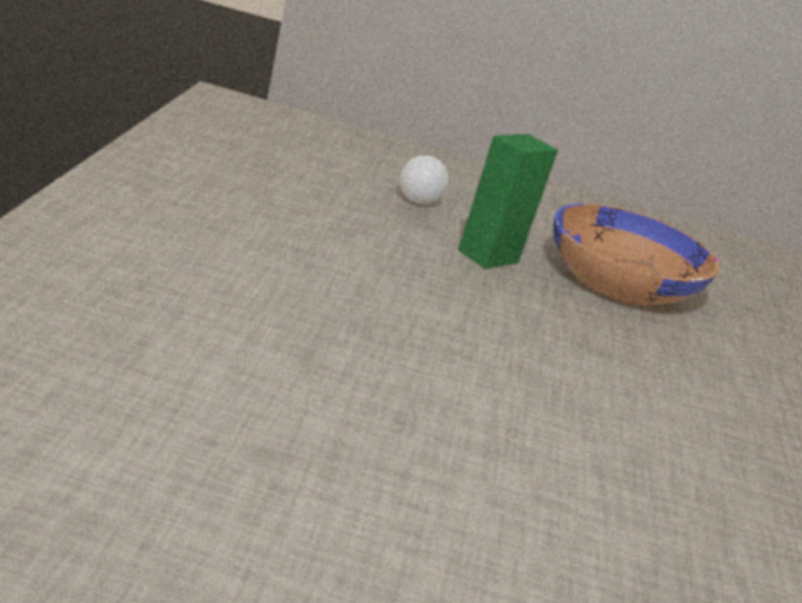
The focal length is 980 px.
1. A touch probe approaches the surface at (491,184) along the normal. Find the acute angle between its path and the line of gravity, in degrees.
90
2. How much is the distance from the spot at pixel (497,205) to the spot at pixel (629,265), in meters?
0.15
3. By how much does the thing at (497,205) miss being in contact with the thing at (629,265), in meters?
0.02
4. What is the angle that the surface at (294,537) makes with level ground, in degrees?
0
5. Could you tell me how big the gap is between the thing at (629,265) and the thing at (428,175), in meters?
0.09
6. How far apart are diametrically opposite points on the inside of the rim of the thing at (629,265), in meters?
0.12
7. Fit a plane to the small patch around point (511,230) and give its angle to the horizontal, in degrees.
90
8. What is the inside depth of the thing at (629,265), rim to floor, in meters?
0.03
